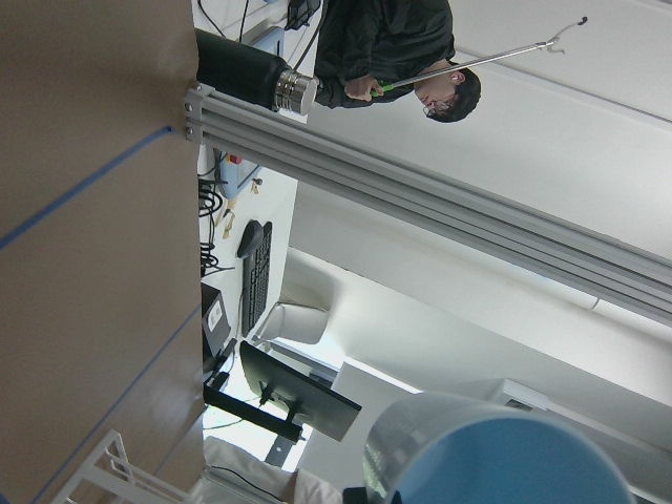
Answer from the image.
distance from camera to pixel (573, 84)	86.6 inches.
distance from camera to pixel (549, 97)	89.0 inches.
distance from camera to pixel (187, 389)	39.2 inches.
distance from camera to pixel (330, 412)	46.6 inches.
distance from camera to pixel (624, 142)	89.3 inches.
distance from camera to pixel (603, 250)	19.4 inches.
